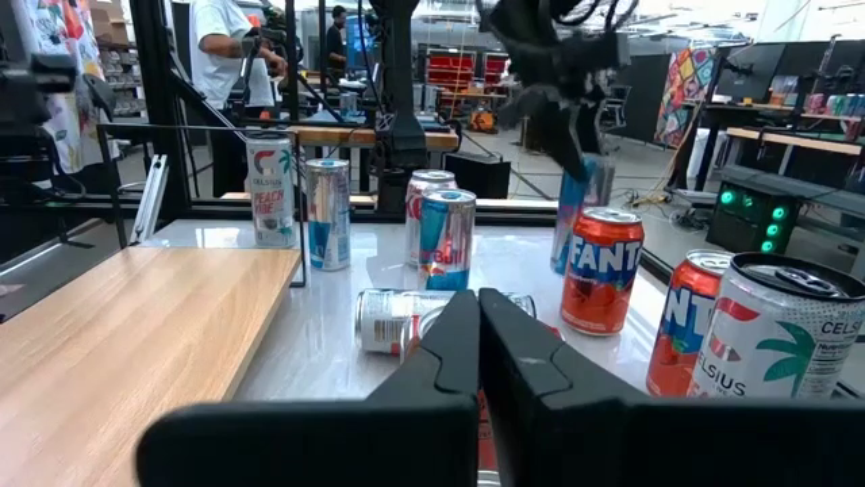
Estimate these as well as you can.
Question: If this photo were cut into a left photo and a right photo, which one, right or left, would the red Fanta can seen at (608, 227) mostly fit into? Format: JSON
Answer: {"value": "right"}

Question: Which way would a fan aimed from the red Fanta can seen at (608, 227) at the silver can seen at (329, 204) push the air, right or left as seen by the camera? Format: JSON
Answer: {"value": "left"}

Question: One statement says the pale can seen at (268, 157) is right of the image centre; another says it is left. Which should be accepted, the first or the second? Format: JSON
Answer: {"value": "the second"}

